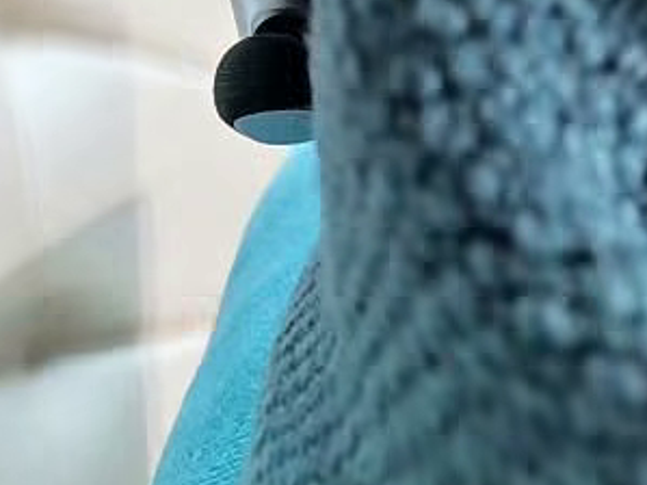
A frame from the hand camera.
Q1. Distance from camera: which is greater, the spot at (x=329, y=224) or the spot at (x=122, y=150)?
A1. the spot at (x=122, y=150)

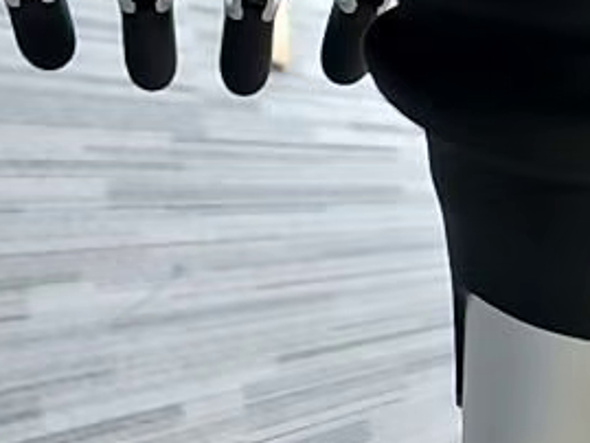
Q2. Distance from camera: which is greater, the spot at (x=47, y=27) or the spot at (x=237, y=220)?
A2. the spot at (x=237, y=220)

